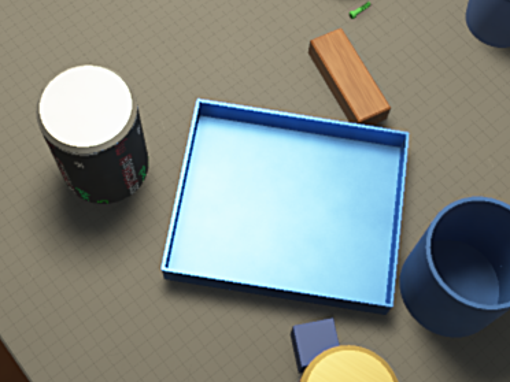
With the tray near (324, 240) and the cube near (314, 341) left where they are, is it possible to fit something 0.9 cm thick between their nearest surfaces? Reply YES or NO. YES
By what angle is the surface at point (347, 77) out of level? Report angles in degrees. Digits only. 0
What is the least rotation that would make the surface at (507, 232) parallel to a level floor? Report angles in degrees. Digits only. 90
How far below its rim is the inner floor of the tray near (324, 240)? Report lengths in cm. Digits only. 2.7
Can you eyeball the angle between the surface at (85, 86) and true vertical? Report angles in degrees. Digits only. 90
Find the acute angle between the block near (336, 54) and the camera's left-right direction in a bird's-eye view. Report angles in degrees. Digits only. 64
